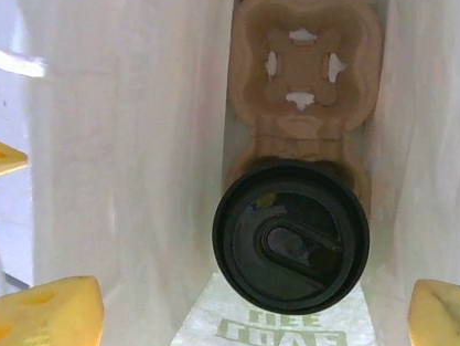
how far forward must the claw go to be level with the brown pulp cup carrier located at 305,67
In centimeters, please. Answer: 27.0 cm.
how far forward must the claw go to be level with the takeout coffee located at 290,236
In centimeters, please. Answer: 12.0 cm.
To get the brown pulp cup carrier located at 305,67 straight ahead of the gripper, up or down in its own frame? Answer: Down.
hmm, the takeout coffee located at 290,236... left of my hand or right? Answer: Right.
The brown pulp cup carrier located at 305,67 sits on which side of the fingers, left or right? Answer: Right.
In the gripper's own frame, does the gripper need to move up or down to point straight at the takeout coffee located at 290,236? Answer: Down.
